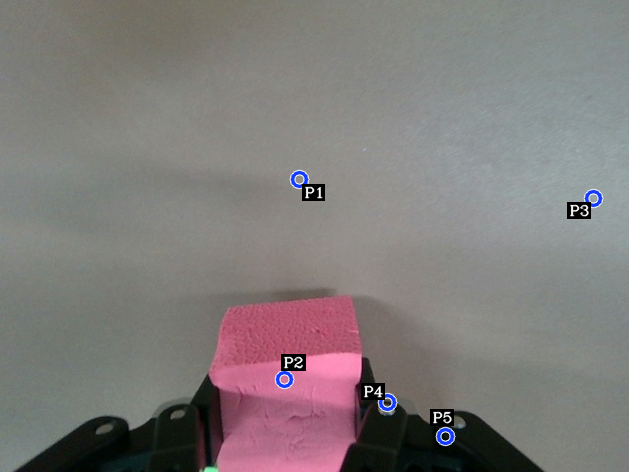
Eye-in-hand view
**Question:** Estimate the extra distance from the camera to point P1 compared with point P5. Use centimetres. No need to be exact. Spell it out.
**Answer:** Nine centimetres

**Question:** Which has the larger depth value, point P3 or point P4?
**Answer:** Point P3

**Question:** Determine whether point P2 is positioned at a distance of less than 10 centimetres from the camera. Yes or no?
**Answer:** No

